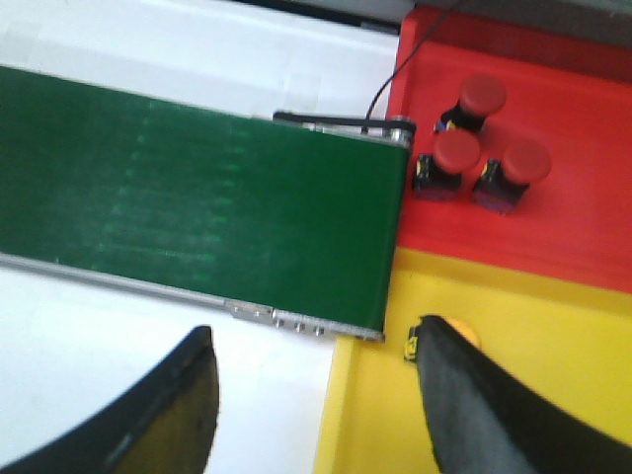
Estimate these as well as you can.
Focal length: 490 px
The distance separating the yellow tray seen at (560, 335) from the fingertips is 14.1 in.
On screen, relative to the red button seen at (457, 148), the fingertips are lower.
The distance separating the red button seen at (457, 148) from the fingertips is 11.5 in.
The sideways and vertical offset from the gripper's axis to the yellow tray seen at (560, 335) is 7.9 in to the right and 6.2 in down.
